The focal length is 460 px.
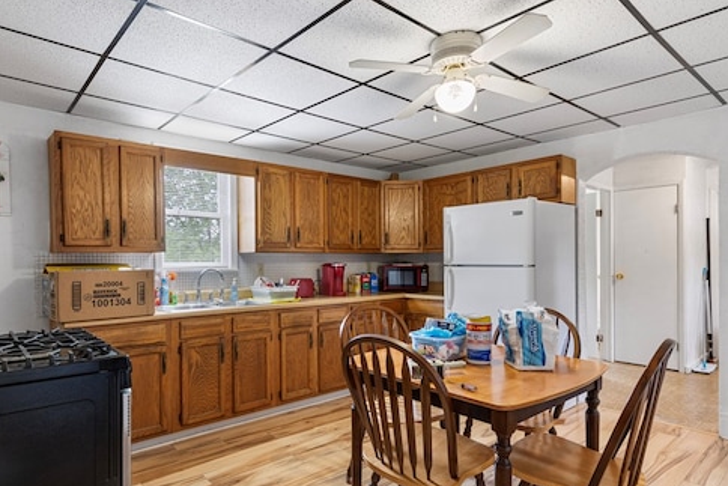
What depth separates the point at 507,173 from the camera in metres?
4.19

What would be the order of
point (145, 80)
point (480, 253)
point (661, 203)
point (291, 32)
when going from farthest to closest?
point (661, 203) → point (480, 253) → point (145, 80) → point (291, 32)

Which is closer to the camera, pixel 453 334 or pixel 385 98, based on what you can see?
pixel 453 334

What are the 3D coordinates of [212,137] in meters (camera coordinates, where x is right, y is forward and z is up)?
(-1.28, 3.78, 0.88)

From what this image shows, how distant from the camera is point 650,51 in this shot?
2.48 metres

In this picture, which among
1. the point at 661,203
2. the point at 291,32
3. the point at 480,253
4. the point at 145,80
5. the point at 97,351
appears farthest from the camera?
the point at 661,203

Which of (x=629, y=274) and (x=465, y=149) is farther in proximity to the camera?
(x=629, y=274)

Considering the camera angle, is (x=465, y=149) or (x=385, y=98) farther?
(x=465, y=149)

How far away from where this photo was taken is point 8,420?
45.8 inches

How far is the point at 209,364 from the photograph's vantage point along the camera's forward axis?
3.18 m

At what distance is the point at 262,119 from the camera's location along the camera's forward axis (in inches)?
131

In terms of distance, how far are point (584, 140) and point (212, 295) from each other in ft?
11.2

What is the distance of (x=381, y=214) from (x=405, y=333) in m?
2.13

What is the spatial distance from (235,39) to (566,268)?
3.14 m

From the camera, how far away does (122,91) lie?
2.70 metres

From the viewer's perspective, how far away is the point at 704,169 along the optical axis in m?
5.44

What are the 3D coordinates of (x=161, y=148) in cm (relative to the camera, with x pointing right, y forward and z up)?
(-148, 325, 69)

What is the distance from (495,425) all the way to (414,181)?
350 cm

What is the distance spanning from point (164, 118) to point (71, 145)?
0.66 m

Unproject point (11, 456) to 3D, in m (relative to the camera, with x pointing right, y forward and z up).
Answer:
(-0.98, 1.16, -0.59)

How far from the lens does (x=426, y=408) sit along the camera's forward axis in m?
1.62

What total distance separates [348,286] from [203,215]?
5.61 ft

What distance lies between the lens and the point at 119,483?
133 centimetres
